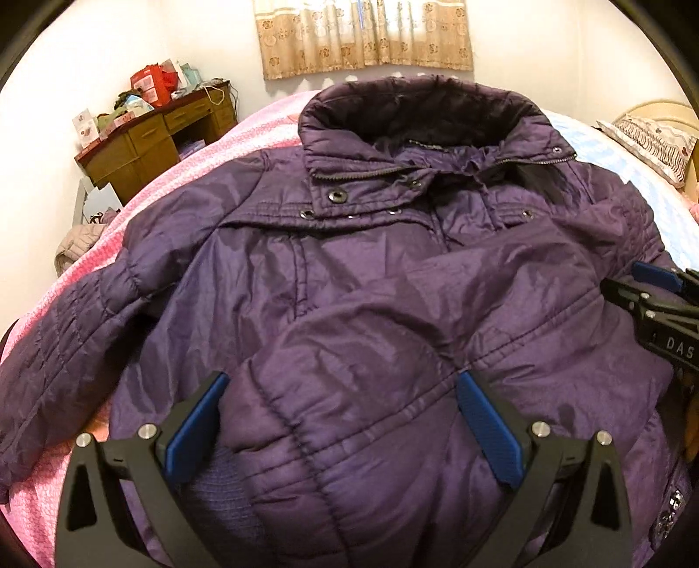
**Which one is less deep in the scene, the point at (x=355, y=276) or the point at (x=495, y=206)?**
point at (x=355, y=276)

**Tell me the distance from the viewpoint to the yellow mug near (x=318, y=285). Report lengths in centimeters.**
Yellow mug not found.

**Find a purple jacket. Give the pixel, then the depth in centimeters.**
(x=350, y=271), 13.8 cm

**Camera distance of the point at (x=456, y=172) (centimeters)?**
16.2

